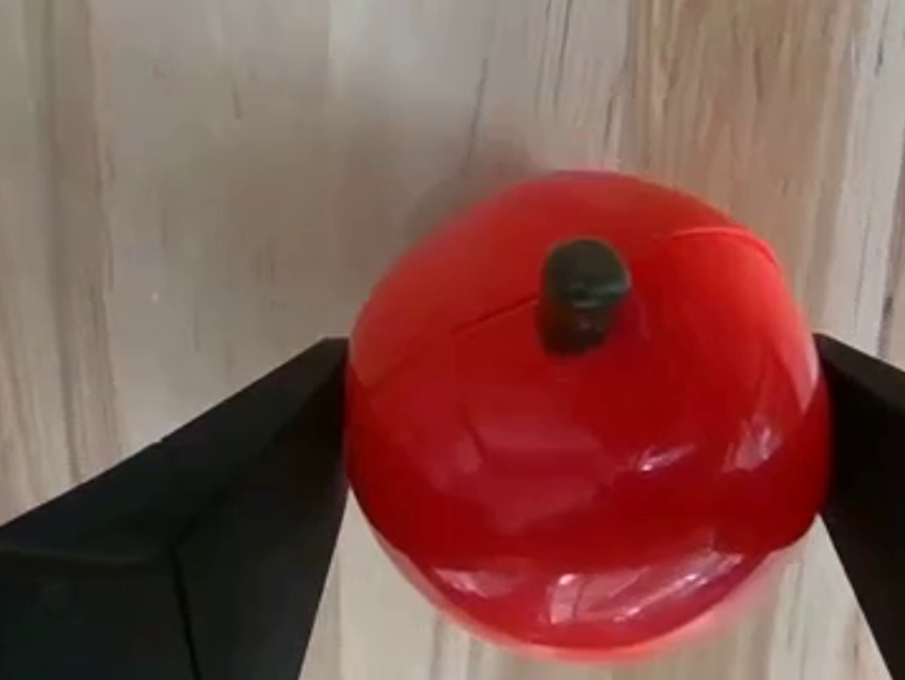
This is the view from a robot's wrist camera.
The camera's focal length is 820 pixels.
What's the camera's distance to the red round toy fruit at pixel 582,405? Answer in a sentence.
Answer:
The camera sees the red round toy fruit at pixel 582,405 at a depth of 79 millimeters.
